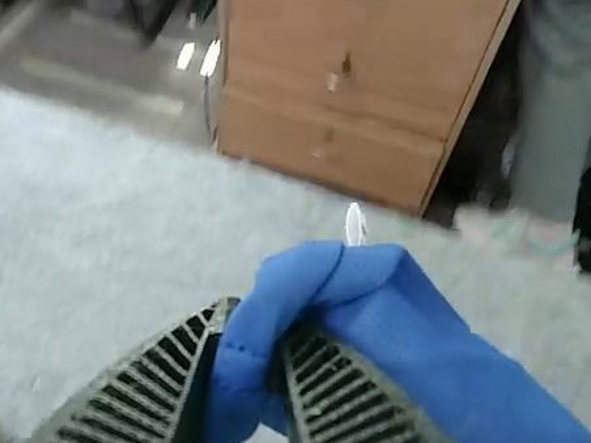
1. How far does pixel (151, 191) sit from the wooden cabinet near (373, 39)?
73.1 cm
2. Work out whether the wooden cabinet near (373, 39) or pixel (68, 63) is the more distant one.
pixel (68, 63)
3. How much distance separates the camera from pixel (532, 92)?
117.4 cm
4. please estimate depth for pixel (527, 237)
128.1 cm
5. Depth reading at pixel (158, 250)?
43.6 cm
6. I'd like to know which is nearer the camera: pixel (323, 89) or pixel (123, 197).
pixel (123, 197)
